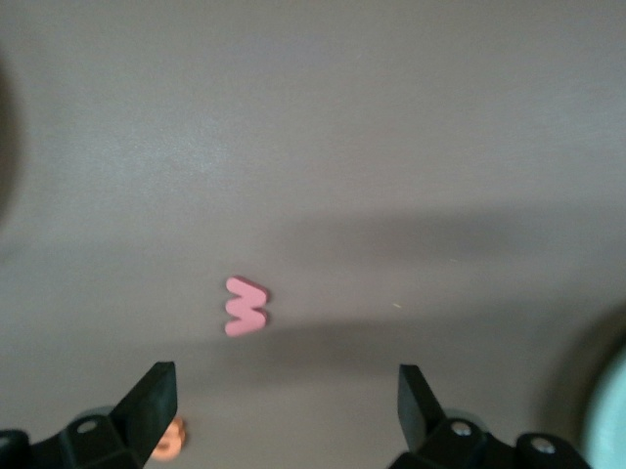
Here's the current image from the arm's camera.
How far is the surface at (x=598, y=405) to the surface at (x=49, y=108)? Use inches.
14.3
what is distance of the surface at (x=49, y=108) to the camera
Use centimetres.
22.4
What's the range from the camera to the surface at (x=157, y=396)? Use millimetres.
133
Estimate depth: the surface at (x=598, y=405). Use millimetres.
213
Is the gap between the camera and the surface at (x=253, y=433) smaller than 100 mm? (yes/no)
no
